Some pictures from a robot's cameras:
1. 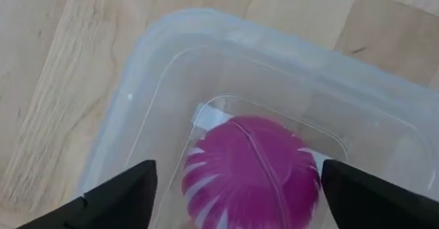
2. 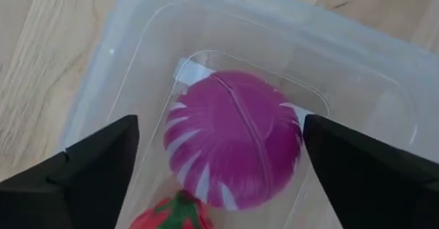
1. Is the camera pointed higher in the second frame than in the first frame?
No.
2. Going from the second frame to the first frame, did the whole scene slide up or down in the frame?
Down.
